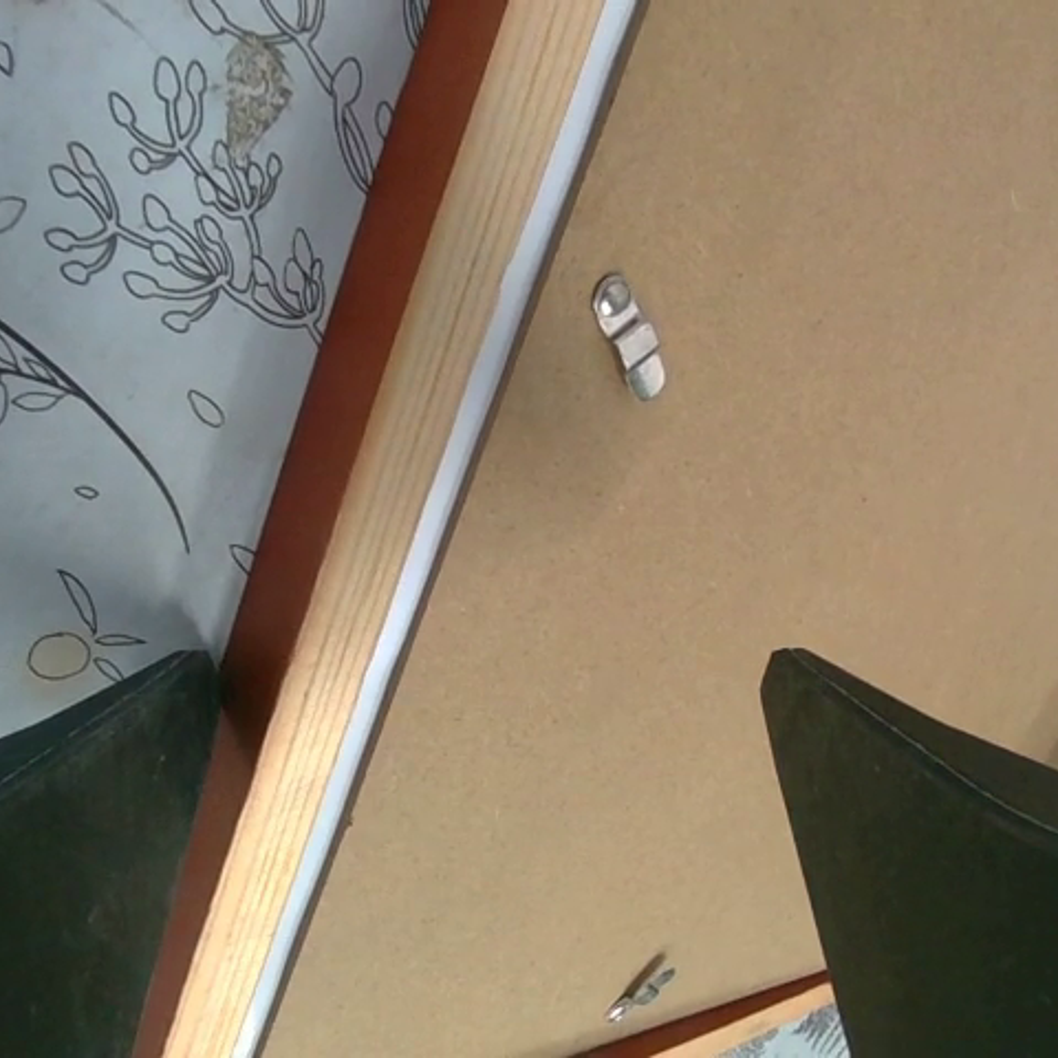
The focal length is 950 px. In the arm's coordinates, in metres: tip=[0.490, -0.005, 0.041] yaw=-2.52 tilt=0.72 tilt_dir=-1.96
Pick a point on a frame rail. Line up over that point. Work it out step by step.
Frame rail: at (395, 508)
Going straight down, the gripper lands at: (432, 607)
Error right in the image ≈ -0.007 m
Error up in the image ≈ 0.022 m
Image right, in the arm's axes = (cos(yaw), sin(yaw)) = (cos(-2.52), sin(-2.52)) = (-0.813, -0.582)
Image up, in the arm's axes = (-sin(yaw), cos(yaw)) = (0.582, -0.813)
Move = error right × image right + error up × image up = -0.007 × (-0.813, -0.582) + 0.022 × (0.582, -0.813) = (0.018, -0.014) m
Goal = tip + move = (0.490, -0.005) + (0.018, -0.014) = (0.508, -0.019) m
Length of the move = √(0.018² + (-0.014)²) = 0.023 m
Already lined up (within 0.02 m)? 0.023 ≥ 0.02, so no
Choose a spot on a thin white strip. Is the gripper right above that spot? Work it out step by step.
Thin white strip: at (466, 422)
Going straight down, the gripper lands at: (432, 607)
Error right in the image ≈ 0.007 m
Error up in the image ≈ 0.032 m
Image right, in the arm's axes = (cos(yaw), sin(yaw)) = (cos(-2.52), sin(-2.52)) = (-0.813, -0.582)
Image up, in the arm's axes = (-sin(yaw), cos(yaw)) = (0.582, -0.813)
Move = error right × image right + error up × image up = 0.007 × (-0.813, -0.582) + 0.032 × (0.582, -0.813) = (0.013, -0.030) m
Goal = tip + move = (0.490, -0.005) + (0.013, -0.030) = (0.503, -0.035) m
Length of the move = √(0.013² + (-0.030)²) = 0.033 m
Lined up (within 0.02 m)? 0.033 ≥ 0.02, so no
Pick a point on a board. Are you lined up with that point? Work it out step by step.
Board: at (891, 397)
Going straight down, the gripper lands at: (432, 607)
Error right in the image ≈ 0.123 m
Error up in the image ≈ 0.010 m
Image right, in the arm's axes = (cos(yaw), sin(yaw)) = (cos(-2.52), sin(-2.52)) = (-0.813, -0.582)
Image up, in the arm's axes = (-sin(yaw), cos(yaw)) = (0.582, -0.813)
Move = error right × image right + error up × image up = 0.123 × (-0.813, -0.582) + 0.010 × (0.582, -0.813) = (-0.094, -0.080) m
Goal = tip + move = (0.490, -0.005) + (-0.094, -0.080) = (0.396, -0.085) m
Length of the move = √((-0.094)² + (-0.080)²) = 0.123 m
Lined up (within 0.02 m)? 0.123 ≥ 0.02, so no
